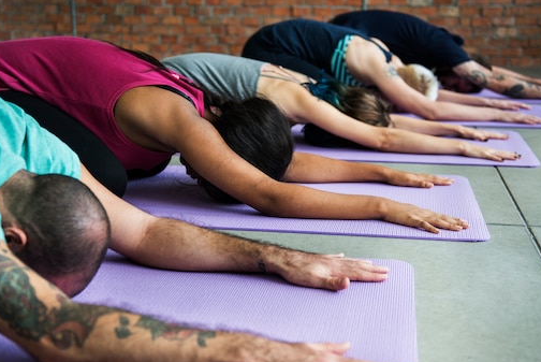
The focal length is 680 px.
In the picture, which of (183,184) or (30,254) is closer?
(30,254)

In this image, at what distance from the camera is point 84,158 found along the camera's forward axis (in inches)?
92.0

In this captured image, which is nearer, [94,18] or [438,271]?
[438,271]

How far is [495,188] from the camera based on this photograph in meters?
2.99

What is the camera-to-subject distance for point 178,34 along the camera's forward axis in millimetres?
7645

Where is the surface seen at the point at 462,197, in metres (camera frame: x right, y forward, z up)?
(0.78, 2.80, -0.07)

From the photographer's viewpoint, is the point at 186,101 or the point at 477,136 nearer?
the point at 186,101

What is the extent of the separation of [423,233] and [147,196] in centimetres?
114

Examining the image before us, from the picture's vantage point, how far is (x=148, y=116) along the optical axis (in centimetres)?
231

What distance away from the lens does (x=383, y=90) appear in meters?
4.05

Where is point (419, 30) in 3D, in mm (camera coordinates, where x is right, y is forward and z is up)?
(1063, 4907, 1075)

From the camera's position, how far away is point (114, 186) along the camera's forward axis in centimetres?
250

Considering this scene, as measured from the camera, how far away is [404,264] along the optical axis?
2.07 metres

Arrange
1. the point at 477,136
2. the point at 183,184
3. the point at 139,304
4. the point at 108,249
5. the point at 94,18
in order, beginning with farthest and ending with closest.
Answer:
the point at 94,18, the point at 477,136, the point at 183,184, the point at 108,249, the point at 139,304

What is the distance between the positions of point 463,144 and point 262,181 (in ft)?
5.16

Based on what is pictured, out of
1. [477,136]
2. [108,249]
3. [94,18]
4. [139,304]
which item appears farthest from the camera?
[94,18]

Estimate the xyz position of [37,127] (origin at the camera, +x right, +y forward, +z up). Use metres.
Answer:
(-0.59, 1.71, 0.14)

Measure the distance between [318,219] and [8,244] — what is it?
1.33 m

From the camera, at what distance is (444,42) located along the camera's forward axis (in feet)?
16.0

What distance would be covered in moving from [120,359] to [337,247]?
107 centimetres

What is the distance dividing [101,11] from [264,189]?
19.6 feet

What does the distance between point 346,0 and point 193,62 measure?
172 inches

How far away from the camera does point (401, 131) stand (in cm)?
357
